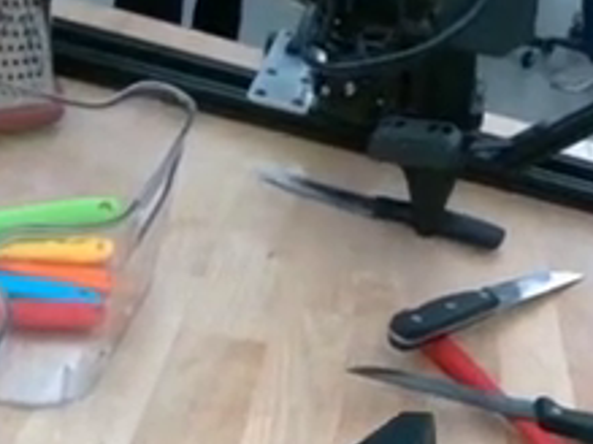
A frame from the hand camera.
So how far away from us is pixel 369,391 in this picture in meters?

0.488m

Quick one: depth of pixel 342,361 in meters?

0.506m

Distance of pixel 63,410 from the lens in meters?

0.442m

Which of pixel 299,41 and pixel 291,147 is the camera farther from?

pixel 299,41

